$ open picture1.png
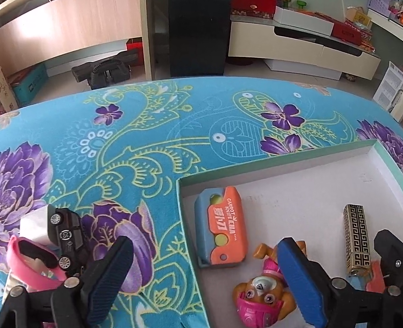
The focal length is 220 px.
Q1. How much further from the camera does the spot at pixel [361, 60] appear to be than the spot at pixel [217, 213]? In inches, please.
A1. 39.2 in.

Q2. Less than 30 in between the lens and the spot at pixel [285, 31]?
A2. No.

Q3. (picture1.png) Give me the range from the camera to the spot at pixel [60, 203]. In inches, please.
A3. 7.7 in.

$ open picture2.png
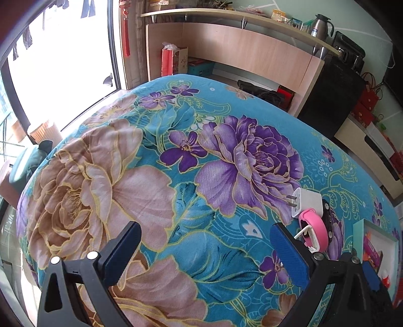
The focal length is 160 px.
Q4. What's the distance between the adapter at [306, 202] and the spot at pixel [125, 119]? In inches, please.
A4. 12.5 in.

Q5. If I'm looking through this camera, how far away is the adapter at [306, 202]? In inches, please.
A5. 6.9 in.

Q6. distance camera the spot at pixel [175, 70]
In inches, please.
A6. 40.6 in.

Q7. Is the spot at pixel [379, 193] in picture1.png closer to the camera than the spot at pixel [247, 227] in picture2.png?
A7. No.

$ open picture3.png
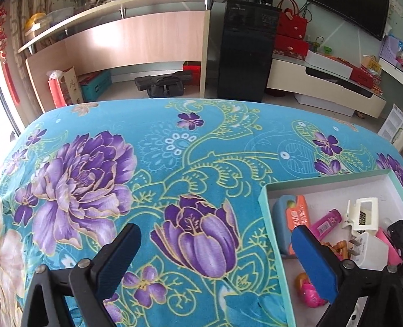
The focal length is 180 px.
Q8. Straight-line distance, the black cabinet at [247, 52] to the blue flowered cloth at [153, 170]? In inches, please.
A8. 42.1 in.

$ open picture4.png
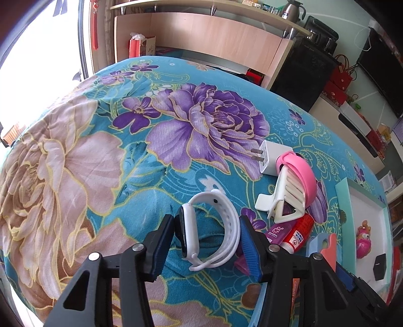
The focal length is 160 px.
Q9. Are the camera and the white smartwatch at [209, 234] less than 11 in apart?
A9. Yes.

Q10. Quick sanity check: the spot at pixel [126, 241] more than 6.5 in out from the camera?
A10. No.

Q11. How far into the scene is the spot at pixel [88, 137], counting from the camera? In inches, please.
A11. 6.0 in.

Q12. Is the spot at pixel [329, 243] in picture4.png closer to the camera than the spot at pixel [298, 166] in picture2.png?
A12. Yes.

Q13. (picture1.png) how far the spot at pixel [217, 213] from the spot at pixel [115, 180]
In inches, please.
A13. 4.6 in.

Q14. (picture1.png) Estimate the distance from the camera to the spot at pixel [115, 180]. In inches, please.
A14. 8.6 in.

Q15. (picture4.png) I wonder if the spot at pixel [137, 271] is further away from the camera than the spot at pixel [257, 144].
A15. No.

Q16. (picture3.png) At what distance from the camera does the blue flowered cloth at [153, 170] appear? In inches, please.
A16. 8.9 in.

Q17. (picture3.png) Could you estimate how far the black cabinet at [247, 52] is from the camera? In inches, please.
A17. 37.7 in.

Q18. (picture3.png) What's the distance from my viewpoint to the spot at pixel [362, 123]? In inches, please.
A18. 47.2 in.

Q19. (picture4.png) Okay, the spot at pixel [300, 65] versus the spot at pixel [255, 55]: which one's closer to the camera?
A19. The spot at pixel [300, 65].

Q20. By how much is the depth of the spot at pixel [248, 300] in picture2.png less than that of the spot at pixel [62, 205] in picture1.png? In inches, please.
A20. 2.8 in.

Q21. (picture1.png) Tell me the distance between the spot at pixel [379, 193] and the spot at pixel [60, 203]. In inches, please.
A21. 15.4 in.

